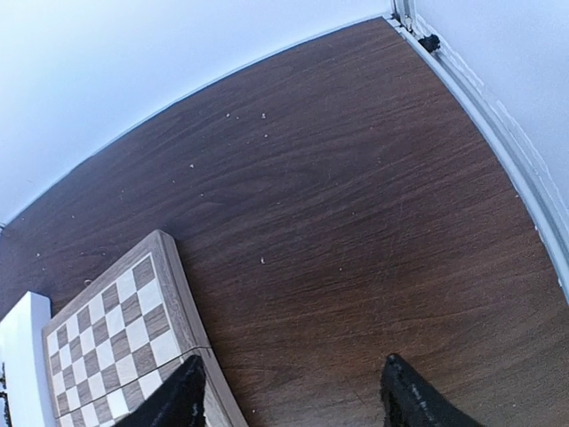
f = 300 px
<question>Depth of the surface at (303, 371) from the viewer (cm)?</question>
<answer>22.5 centimeters, roughly.</answer>
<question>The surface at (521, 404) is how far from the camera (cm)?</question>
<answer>Roughly 14.9 centimeters.</answer>
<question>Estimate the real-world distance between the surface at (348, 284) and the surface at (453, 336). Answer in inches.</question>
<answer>It comes to 3.9 inches.</answer>
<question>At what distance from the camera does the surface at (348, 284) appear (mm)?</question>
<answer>The camera is 245 millimeters from the surface at (348, 284).</answer>
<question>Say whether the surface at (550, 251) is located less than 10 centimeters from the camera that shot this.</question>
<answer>No.</answer>
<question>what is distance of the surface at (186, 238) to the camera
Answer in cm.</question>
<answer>32.7 centimeters, roughly.</answer>
